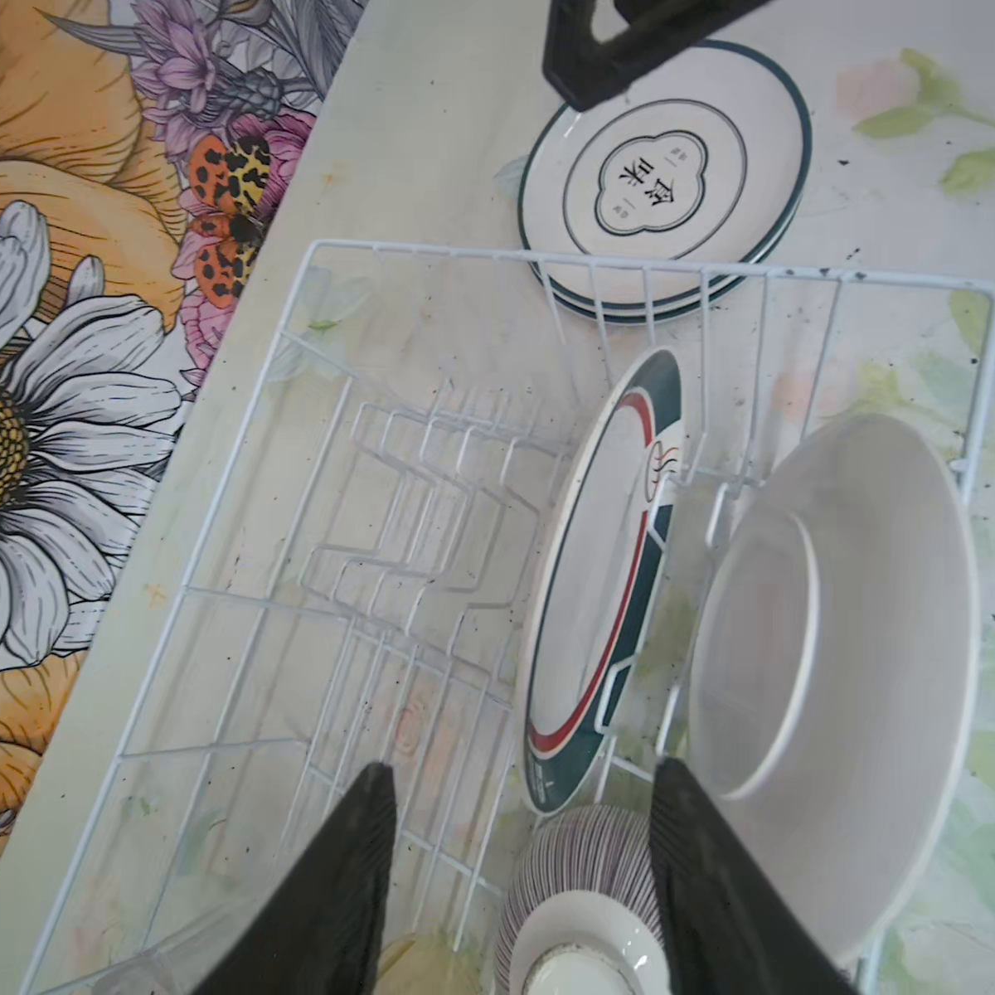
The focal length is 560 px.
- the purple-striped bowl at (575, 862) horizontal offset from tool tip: Right by 23 mm.
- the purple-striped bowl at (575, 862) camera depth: 236 mm.
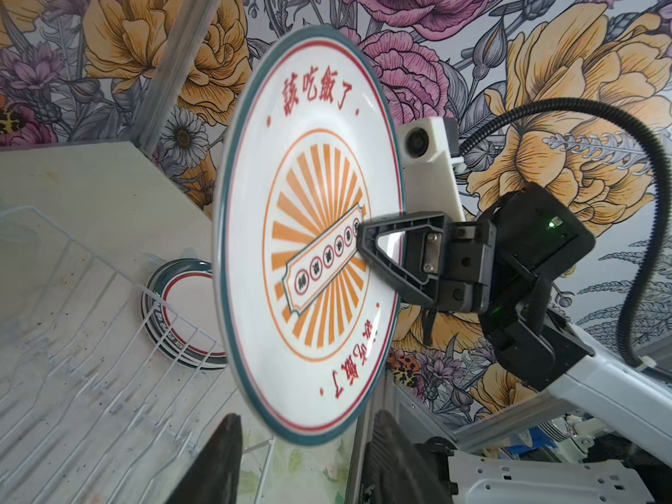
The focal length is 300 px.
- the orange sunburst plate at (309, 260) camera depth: 140 mm.
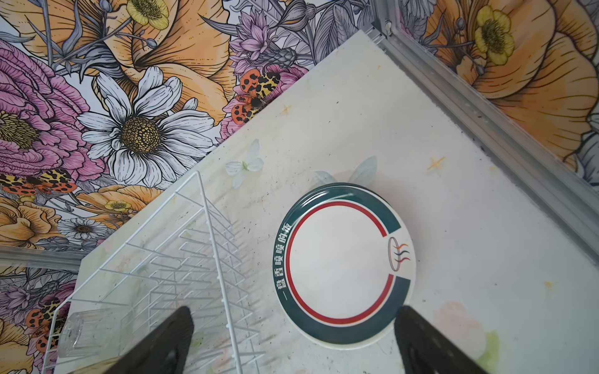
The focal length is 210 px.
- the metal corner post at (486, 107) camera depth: 302 mm.
